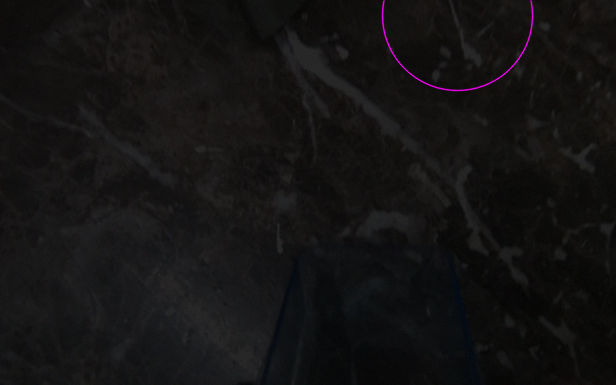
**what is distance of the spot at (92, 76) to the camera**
15.8 cm

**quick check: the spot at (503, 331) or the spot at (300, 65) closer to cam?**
The spot at (503, 331)

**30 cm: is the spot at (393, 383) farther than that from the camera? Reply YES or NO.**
NO

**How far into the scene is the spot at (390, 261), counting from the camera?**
13.0 cm

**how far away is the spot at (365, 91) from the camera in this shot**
14.2 cm

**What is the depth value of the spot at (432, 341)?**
12.2 cm

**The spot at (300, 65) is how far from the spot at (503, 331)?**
12.2 cm

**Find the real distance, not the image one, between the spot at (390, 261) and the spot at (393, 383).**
3.9 cm

